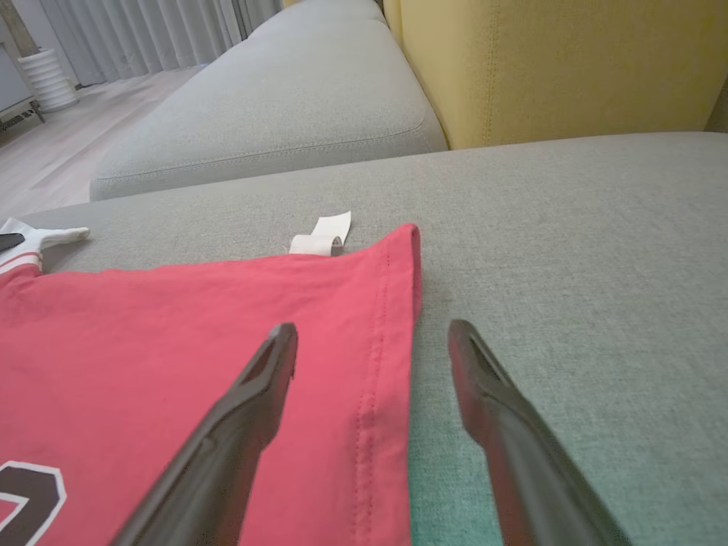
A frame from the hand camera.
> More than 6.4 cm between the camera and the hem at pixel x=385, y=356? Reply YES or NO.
YES
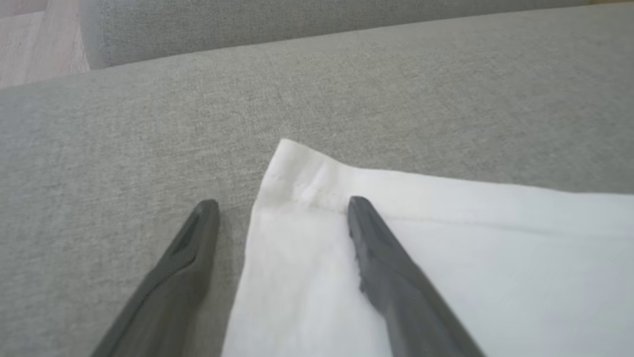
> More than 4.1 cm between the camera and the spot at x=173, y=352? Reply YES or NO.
YES
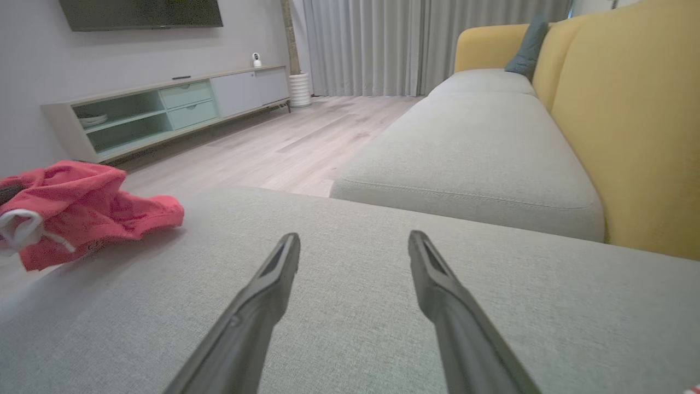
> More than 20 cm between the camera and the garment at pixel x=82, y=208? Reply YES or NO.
YES
